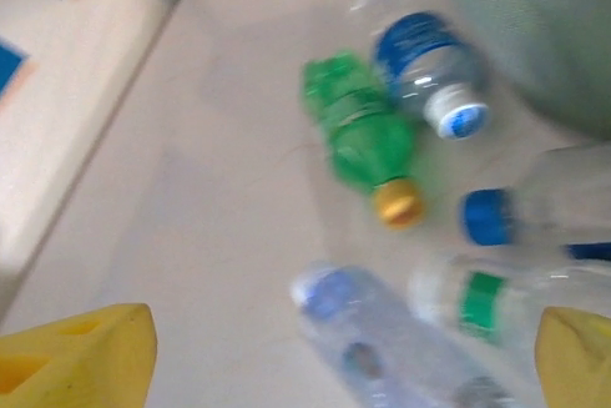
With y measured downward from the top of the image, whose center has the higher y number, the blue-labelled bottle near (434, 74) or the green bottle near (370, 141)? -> The green bottle.
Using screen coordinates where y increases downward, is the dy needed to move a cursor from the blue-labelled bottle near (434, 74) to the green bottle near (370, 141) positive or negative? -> Positive.
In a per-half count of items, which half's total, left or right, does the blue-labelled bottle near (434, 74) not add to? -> Left.
